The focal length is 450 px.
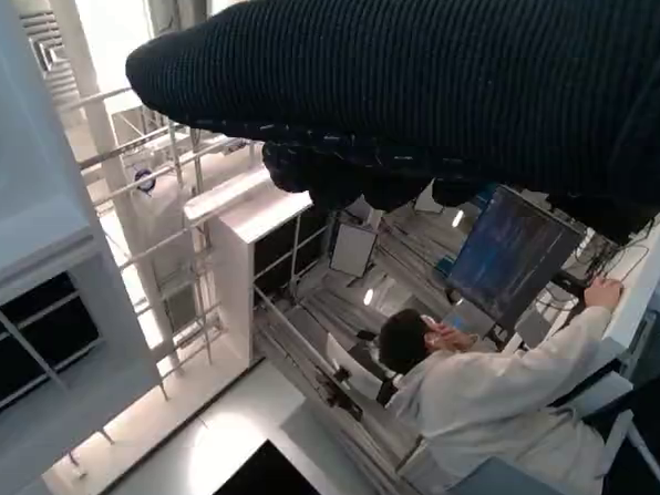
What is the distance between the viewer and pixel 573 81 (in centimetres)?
5.4

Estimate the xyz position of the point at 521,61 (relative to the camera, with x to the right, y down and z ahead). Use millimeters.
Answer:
(24, -24, 56)

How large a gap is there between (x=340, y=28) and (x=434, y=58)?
0.015m

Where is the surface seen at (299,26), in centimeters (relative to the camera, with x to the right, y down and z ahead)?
(-0.5, -3.5, 7.0)

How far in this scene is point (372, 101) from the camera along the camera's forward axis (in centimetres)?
6.7

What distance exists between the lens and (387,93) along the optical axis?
66 mm

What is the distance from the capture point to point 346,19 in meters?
0.066

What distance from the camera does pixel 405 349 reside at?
1.328 metres

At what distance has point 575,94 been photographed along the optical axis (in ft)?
0.178

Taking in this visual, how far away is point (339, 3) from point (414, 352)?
1.325 metres

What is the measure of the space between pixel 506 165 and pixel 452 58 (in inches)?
0.66

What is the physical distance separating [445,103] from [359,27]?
0.017m

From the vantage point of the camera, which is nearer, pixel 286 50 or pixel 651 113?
pixel 651 113

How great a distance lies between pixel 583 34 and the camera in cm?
5.3

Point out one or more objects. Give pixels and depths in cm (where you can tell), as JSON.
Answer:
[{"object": "seated person", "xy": [481, 398]}, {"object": "glove", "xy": [447, 86], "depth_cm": 6.2}]

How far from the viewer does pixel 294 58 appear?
0.071m
